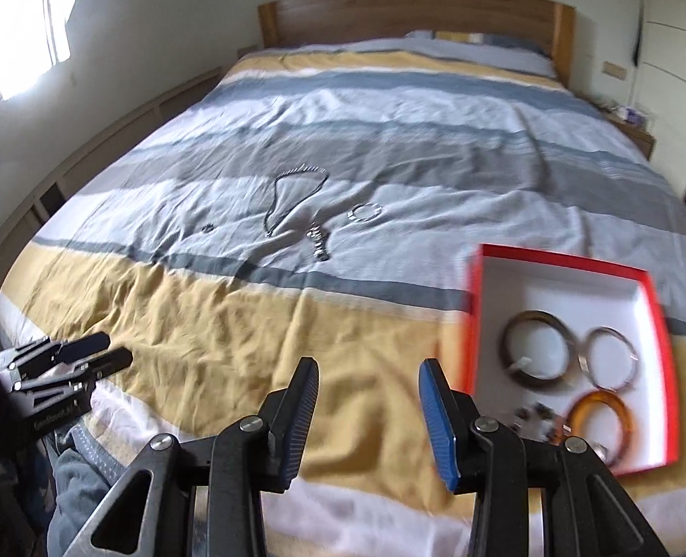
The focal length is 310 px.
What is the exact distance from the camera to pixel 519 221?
329 millimetres

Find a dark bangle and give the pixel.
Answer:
[535,354]

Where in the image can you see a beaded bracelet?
[535, 413]

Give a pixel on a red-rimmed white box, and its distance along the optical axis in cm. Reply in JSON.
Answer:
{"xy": [611, 275], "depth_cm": 23.1}

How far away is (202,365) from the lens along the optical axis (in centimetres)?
26.0

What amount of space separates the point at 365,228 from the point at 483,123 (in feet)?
1.417

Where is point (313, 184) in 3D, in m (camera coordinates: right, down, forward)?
(-0.046, -0.141, 0.448)

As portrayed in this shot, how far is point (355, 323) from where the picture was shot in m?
0.280

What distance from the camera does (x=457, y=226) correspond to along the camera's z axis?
342 mm

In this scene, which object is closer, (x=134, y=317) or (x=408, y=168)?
(x=134, y=317)

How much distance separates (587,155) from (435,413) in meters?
0.664

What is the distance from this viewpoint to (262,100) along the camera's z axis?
3.010 feet

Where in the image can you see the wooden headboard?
[411, 13]

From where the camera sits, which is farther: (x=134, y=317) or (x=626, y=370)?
(x=134, y=317)

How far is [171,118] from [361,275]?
197.3cm

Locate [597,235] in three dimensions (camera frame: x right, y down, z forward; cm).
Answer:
(32.9, -6.0, 29.6)

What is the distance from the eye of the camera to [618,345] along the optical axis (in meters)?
0.207

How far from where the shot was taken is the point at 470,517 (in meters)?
0.152

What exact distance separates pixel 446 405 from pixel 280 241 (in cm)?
31.7

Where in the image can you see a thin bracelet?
[365,211]

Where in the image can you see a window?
(17, 38)

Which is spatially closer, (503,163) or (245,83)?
(503,163)

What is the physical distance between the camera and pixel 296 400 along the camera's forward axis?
0.091m
